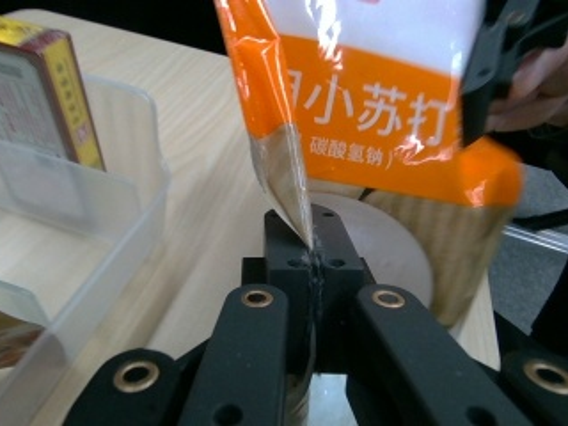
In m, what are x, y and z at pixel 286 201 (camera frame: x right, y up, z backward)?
(0.000, 0.003, -0.091)

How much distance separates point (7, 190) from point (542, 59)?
11.97 inches

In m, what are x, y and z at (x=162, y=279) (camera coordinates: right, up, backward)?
(-0.075, -0.041, -0.233)

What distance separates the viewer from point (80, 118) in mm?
197

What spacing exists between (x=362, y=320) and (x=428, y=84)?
98 millimetres

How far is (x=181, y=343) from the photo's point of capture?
0.206m

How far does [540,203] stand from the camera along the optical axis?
1.396 metres

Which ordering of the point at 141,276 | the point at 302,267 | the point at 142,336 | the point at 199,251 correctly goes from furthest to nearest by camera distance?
the point at 199,251, the point at 141,276, the point at 142,336, the point at 302,267

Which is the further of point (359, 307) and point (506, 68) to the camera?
point (506, 68)

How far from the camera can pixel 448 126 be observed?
0.141 meters

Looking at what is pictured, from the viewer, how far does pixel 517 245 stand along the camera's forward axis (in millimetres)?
1246

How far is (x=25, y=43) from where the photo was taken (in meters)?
0.161

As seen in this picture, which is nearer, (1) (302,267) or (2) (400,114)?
(1) (302,267)

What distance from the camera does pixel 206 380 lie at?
0.051 meters

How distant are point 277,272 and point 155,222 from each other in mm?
166

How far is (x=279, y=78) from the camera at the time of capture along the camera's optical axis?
0.087 metres
